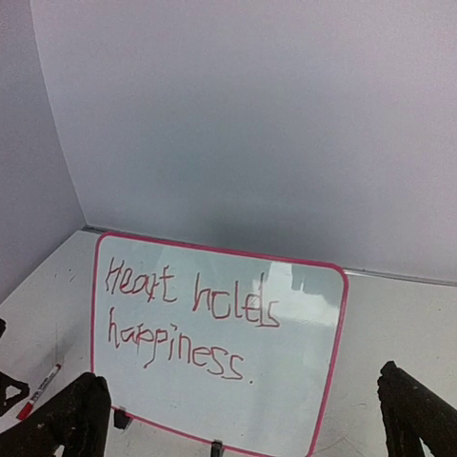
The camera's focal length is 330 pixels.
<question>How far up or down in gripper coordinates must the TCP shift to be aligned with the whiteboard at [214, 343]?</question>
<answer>21.7cm down.</answer>
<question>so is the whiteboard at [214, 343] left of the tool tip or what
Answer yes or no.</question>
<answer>Yes.</answer>
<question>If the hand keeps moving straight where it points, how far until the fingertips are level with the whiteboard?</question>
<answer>22.9cm.</answer>
